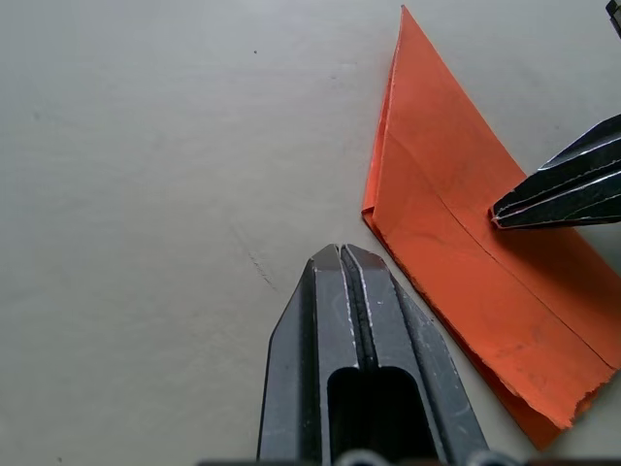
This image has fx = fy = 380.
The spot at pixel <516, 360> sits 4.2 in from the camera.
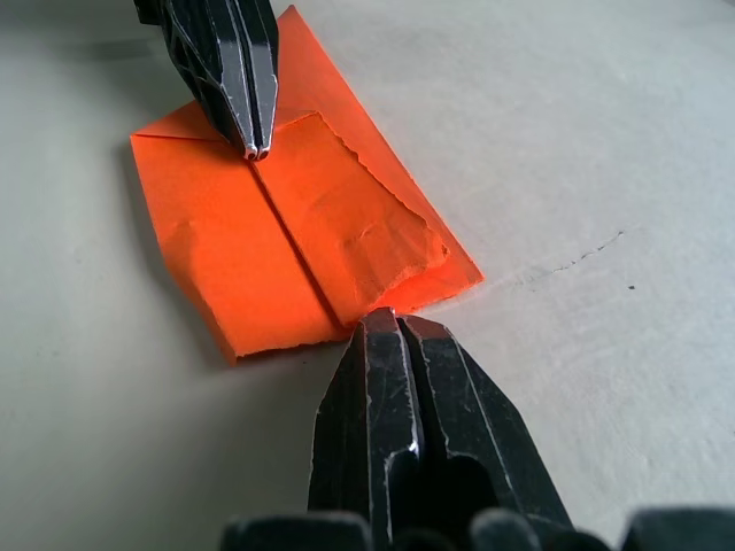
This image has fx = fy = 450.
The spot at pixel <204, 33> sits 4.9 in from the camera.
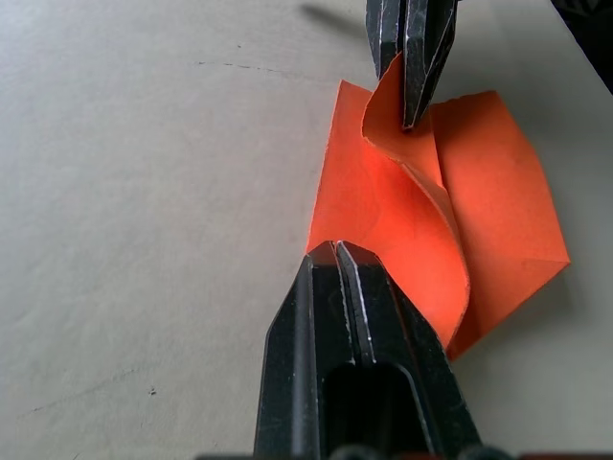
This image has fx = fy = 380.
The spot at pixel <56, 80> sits 5.2 in from the camera.
